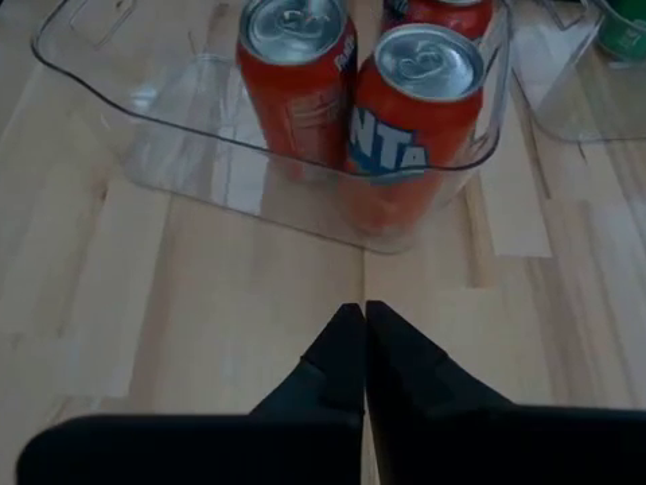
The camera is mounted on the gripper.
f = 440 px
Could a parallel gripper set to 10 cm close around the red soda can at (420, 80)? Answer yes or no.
yes

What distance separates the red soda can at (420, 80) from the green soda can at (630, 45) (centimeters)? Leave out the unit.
31.9

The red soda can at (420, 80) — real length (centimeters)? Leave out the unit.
12.8

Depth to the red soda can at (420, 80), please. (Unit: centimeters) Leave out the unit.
21.0

